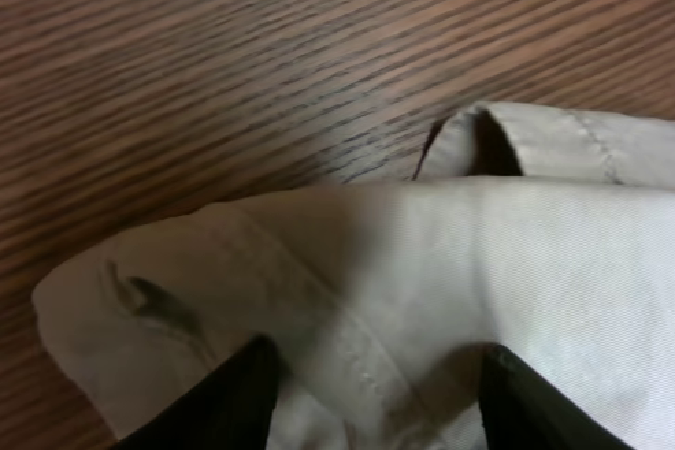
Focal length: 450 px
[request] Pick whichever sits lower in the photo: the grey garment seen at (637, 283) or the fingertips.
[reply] the fingertips
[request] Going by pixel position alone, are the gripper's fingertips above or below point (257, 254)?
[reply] below
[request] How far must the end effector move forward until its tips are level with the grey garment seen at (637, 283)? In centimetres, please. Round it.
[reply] 2
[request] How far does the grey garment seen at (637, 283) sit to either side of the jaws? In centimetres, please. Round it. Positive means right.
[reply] 6
